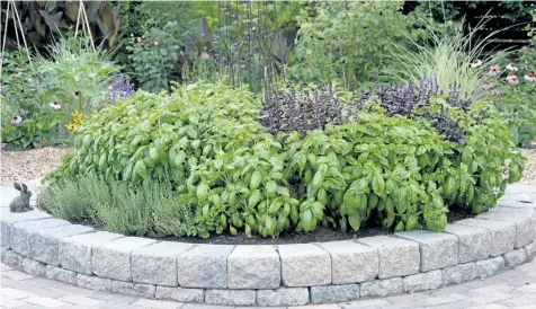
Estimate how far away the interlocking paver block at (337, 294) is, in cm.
350.2
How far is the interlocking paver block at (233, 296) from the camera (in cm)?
347.5
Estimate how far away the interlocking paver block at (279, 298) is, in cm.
347.1
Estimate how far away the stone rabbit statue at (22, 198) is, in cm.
435.9
